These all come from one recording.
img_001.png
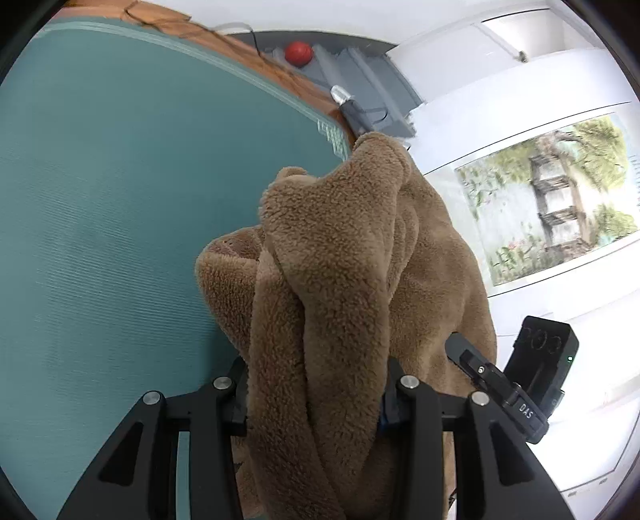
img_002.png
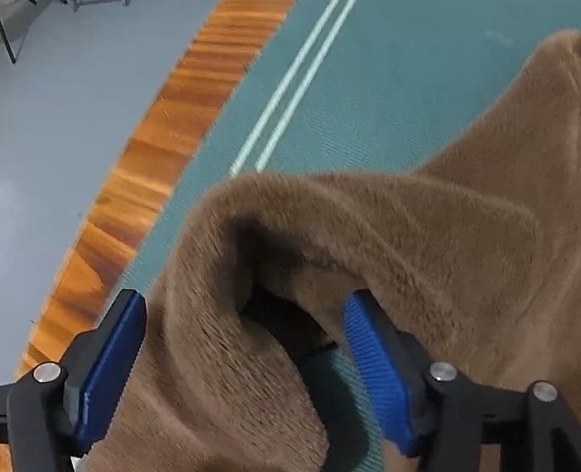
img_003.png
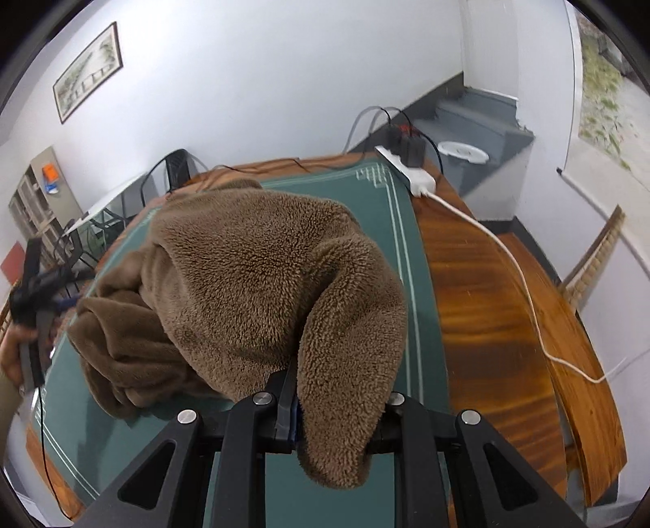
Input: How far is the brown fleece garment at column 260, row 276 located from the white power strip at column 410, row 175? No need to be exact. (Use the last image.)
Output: approx 480 millimetres
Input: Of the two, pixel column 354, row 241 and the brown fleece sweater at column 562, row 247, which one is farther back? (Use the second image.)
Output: The brown fleece sweater at column 562, row 247 is deeper.
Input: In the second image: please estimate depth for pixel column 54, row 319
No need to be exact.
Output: Depth: 184 millimetres.
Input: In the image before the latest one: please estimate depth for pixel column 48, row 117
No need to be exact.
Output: 1280 millimetres or so.
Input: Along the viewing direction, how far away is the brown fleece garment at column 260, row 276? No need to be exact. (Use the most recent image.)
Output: Its depth is about 91 millimetres.
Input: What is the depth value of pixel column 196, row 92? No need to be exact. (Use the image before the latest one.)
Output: Depth: 218 millimetres.
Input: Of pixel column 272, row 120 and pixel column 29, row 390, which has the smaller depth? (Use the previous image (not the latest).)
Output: Pixel column 29, row 390, by the look of it.
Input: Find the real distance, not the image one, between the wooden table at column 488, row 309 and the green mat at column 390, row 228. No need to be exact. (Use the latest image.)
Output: My estimate is 203 millimetres.
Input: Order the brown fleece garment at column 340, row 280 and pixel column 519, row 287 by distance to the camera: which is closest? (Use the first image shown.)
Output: The brown fleece garment at column 340, row 280 is nearer.
